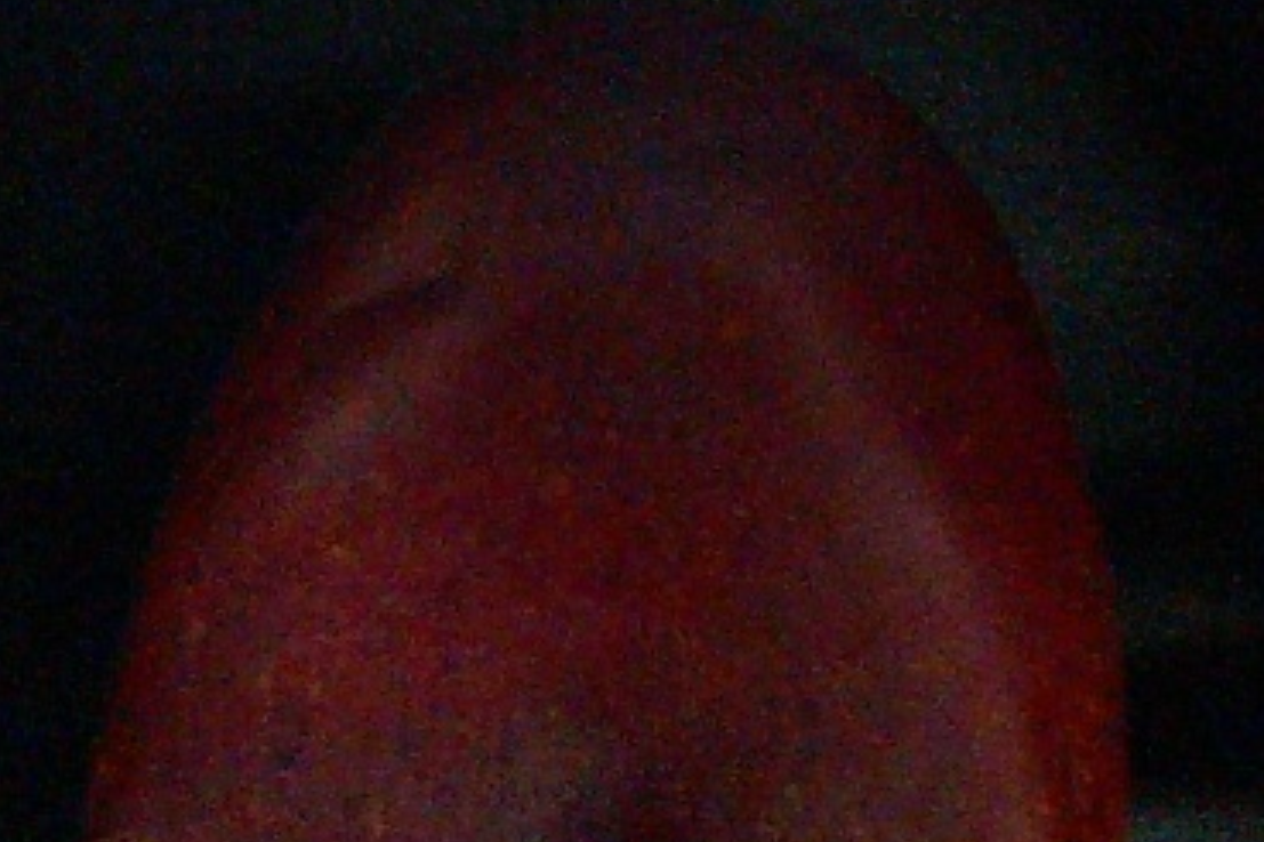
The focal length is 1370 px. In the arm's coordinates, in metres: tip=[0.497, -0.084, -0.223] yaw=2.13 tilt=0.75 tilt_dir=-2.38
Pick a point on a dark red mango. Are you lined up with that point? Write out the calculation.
Dark red mango: at (597, 621)
Where the gripper would land if lowered straight down: (804, 667)
Offset right in the picture ≈ -0.005 m
Offset up in the picture ≈ 0.003 m
Picture right, in the arm's axes = (cos(yaw), sin(yaw)) = (cos(2.13), sin(2.13)) = (-0.531, 0.848)
Picture up, in the arm's axes = (-sin(yaw), cos(yaw)) = (-0.848, -0.531)
Move = offset right × picture right + offset up × picture up = -0.005 × (-0.531, 0.848) + 0.003 × (-0.848, -0.531) = (0.000, -0.006) m
Goal = tip + move = (0.497, -0.084) + (0.000, -0.006) = (0.497, -0.090) m
Length of the move = √(0.000² + (-0.006)²) = 0.006 m
Lined up (within 0.02 m)? 0.006 < 0.02, so yes
